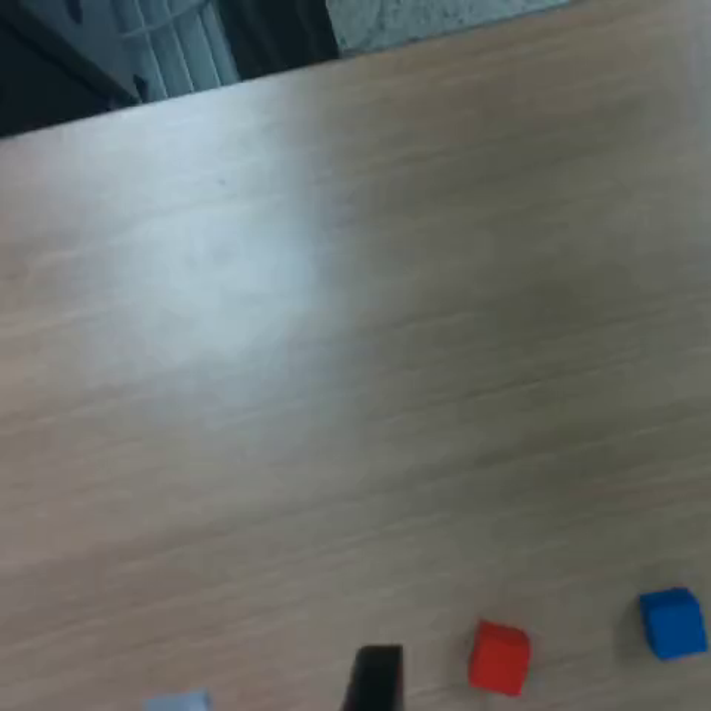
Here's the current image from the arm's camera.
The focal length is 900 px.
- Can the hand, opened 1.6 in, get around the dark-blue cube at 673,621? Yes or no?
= yes
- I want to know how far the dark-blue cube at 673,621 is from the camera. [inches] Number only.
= 17.6
